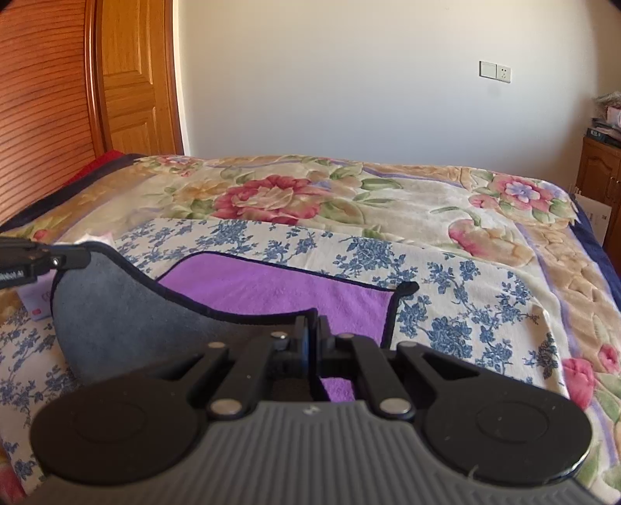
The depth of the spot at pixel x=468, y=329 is 25.4 cm.
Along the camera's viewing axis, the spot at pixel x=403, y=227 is 48.3 cm out.
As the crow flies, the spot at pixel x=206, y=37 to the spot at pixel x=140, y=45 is 43.9 cm.
